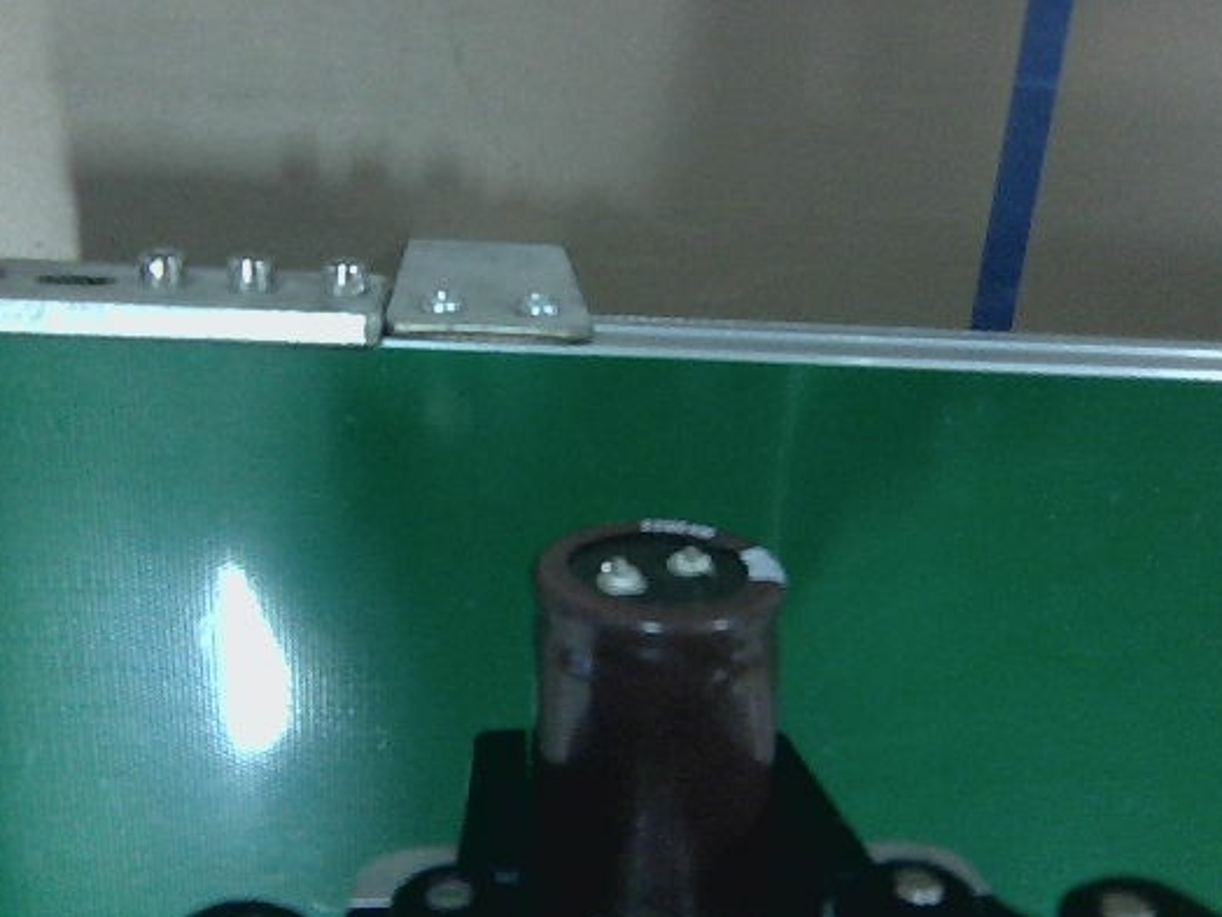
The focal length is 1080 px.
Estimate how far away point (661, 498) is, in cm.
18.5
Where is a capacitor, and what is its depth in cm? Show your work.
Location: (654, 738)
Opposite edges: (535, 741), (773, 746)
Size in the image = √((773 - 535)² + (746 - 741)²) = 238 px
Real size ≈ 3.0 cm
Distance = focal length · real size / size in the image = 1080 · 3.0 / 238 = 13.6 cm
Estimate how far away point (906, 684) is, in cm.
20.0
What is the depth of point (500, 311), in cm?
18.3
